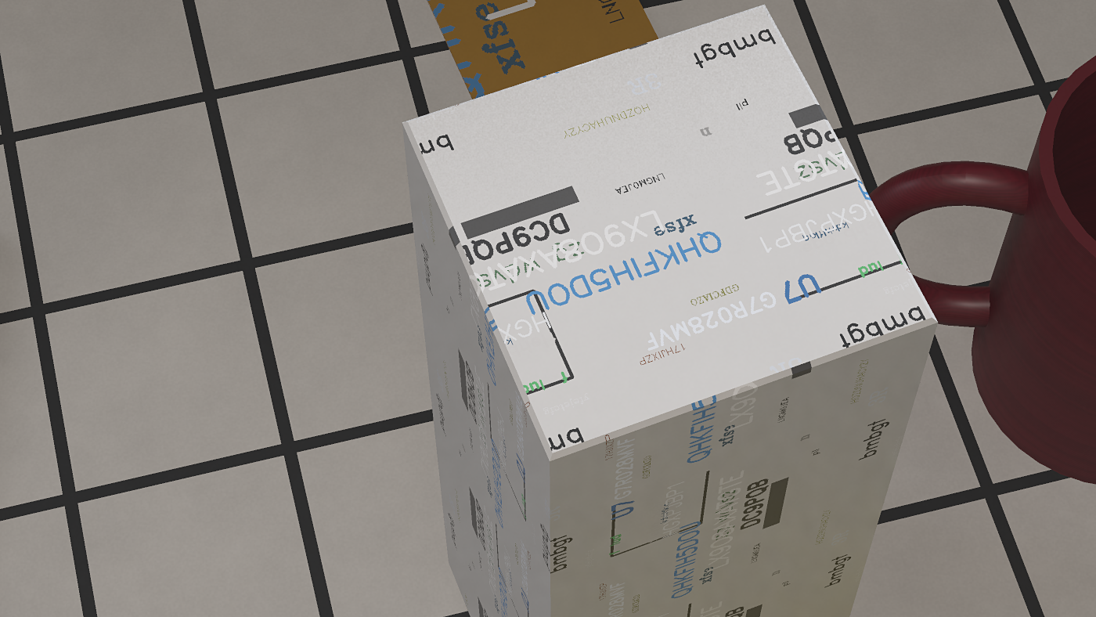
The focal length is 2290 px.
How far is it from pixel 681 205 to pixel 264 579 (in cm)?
21.0

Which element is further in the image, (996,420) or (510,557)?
(996,420)

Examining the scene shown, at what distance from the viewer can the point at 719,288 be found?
367 mm

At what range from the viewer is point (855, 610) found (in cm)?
54.2

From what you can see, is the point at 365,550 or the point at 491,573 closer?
the point at 491,573

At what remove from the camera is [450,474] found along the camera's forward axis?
1.588ft

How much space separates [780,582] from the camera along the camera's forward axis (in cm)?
44.0

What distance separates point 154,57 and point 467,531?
198 millimetres

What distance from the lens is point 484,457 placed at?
42.4 centimetres

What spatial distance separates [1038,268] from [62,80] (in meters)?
0.269

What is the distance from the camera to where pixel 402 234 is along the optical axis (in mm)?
593

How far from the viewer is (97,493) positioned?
0.558 m

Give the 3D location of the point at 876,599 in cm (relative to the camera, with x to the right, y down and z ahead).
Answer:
(7.8, 6.9, 54.3)

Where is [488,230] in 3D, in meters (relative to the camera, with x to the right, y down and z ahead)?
(-0.010, -0.013, 0.372)

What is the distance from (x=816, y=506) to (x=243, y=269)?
0.724 feet

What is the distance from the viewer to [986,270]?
0.587 m
